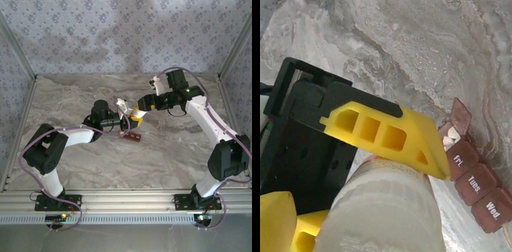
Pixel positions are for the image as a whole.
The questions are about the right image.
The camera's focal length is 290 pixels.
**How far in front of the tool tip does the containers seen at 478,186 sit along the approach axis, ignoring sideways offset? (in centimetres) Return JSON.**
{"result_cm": 14.4}

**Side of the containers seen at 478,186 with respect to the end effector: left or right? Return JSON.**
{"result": "right"}

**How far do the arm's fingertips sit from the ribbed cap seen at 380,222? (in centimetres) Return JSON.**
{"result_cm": 1.2}

